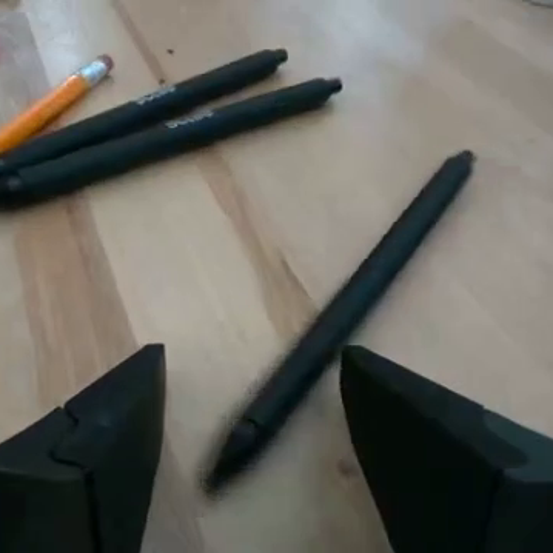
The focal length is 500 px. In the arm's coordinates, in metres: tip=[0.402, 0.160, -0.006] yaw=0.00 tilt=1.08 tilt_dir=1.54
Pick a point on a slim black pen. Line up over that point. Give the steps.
Slim black pen: at (159, 107)
Going straight down, the gripper lands at: (248, 379)
Gap right in the picture: about -0.027 m
Gap up in the picture: about 0.102 m
Picture right, in the arm's axes = (cos(yaw), sin(yaw)) = (cos(0.00), sin(0.00)) = (1.000, 0.000)
Picture up, in the arm's axes = (-sin(yaw), cos(yaw)) = (0.000, 1.000)
Move = gap right * picture right + gap up * picture up = -0.027 * (1.000, 0.000) + 0.102 * (0.000, 1.000) = (-0.027, 0.102) m
Target = tip + move = (0.402, 0.160) + (-0.027, 0.102) = (0.375, 0.262) m
Length of the move = sqrt((-0.027)^2 + 0.102^2) = 0.106 m
Lined up already (within 0.02 m)? 0.106 >= 0.02, so no
